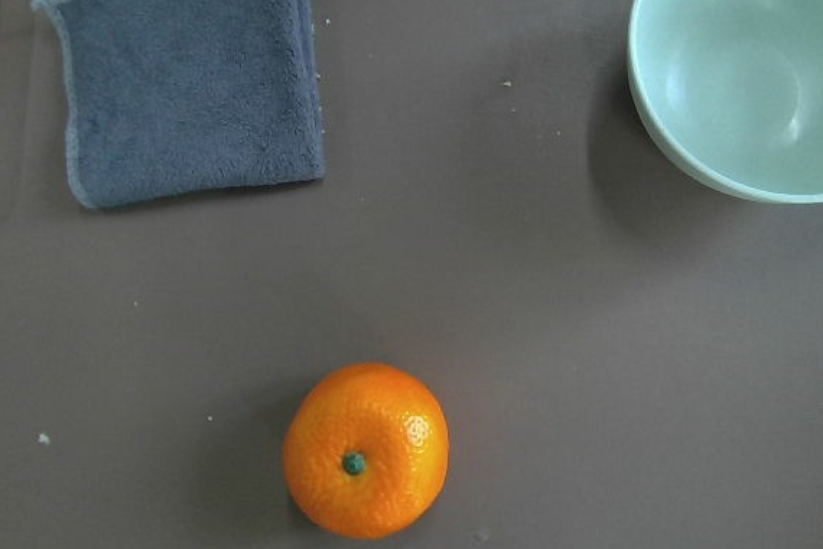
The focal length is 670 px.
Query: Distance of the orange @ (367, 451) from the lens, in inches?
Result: 10.6 inches
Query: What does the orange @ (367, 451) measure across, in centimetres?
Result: 7.0 centimetres
